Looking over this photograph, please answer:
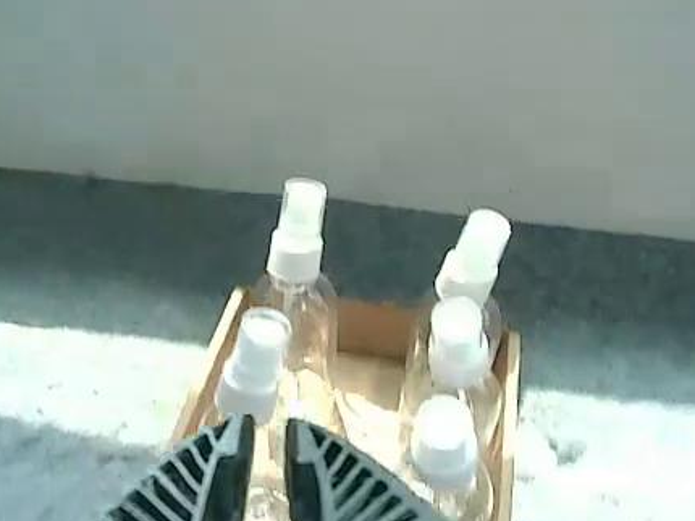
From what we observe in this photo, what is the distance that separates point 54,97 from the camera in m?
0.489

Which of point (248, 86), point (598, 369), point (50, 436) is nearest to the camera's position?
point (50, 436)

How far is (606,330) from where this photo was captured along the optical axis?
0.438 metres

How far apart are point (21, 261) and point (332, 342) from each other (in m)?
0.239

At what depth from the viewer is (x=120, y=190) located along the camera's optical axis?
52.3 cm

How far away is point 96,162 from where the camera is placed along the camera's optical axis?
1.720 feet

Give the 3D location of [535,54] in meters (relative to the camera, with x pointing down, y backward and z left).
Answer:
(-0.114, -0.417, -0.104)

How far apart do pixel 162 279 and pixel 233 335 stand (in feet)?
0.311

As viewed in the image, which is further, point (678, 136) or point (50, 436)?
point (678, 136)

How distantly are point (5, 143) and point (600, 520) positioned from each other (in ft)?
1.501

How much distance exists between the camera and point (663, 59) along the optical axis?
1.342 ft

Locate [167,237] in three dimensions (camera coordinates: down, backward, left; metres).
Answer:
(-0.016, -0.489, 0.122)

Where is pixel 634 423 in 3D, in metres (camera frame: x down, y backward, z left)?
(0.087, -0.392, -0.153)

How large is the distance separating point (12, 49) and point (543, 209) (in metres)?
0.361

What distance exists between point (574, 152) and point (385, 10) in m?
0.148

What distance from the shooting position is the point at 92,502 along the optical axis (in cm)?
35.1

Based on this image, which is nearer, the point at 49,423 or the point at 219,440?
the point at 219,440

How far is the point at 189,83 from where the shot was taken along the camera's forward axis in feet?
1.524

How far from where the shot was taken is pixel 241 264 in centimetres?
47.2

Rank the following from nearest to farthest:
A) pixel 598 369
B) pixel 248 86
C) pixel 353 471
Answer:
pixel 353 471 → pixel 598 369 → pixel 248 86

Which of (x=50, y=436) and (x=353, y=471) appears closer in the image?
(x=353, y=471)

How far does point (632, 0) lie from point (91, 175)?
371 mm

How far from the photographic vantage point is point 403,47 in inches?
16.79
